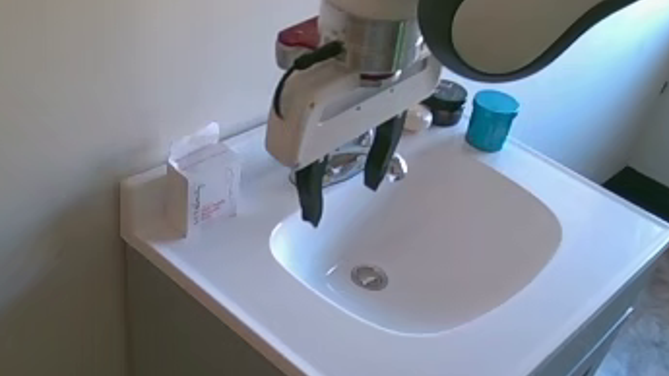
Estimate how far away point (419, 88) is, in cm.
71.8
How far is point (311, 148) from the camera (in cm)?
64.3
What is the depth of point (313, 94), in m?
0.603
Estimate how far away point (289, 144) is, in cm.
62.3
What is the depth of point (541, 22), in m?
0.480
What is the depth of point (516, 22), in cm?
47.9
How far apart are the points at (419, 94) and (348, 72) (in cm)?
12.7
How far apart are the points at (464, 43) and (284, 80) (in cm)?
15.4
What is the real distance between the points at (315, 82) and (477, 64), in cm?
15.1
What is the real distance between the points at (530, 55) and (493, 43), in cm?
2.7
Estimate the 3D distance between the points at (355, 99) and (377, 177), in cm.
13.4
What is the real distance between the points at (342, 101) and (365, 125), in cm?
5.0
